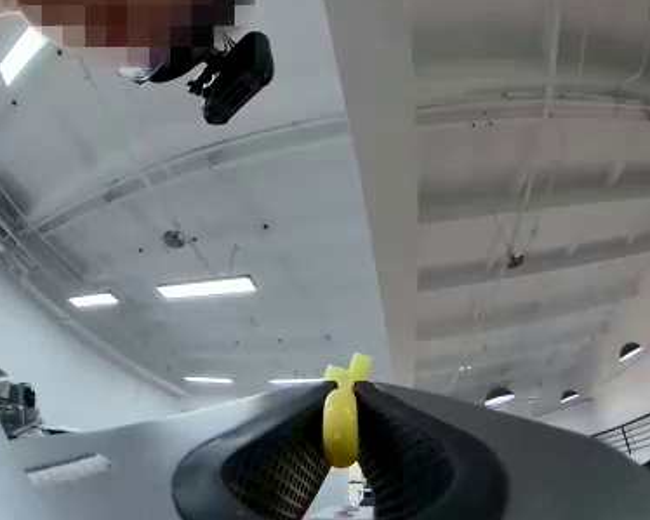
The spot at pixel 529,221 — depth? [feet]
In camera coordinates, the spot at pixel 529,221 has a depth of 8.6 ft.

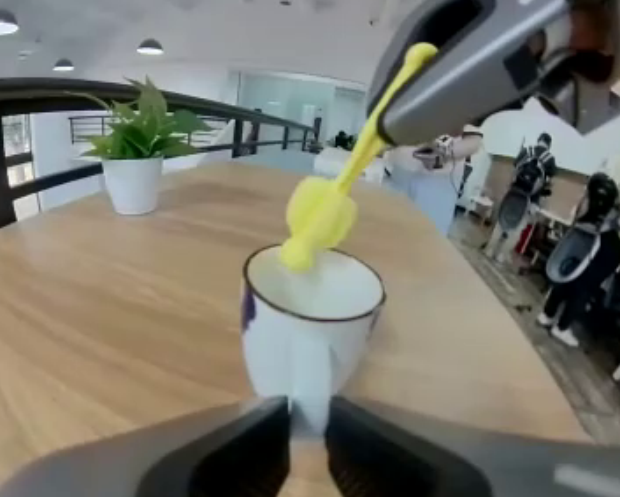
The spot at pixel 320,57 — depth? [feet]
In camera coordinates, the spot at pixel 320,57 has a depth of 16.1 ft.

